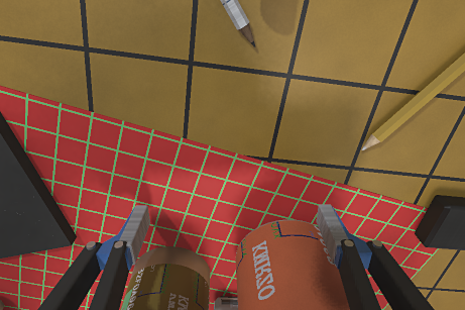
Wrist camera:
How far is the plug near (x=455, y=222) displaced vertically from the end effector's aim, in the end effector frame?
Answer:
0.009 meters down
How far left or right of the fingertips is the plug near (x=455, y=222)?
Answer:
0.150 meters right
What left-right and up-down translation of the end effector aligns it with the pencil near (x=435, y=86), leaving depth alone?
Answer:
0.112 meters right and 0.083 meters up
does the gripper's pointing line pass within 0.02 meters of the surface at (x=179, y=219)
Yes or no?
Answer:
No
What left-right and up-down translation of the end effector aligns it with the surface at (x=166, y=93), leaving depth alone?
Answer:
0.038 meters left and 0.078 meters up
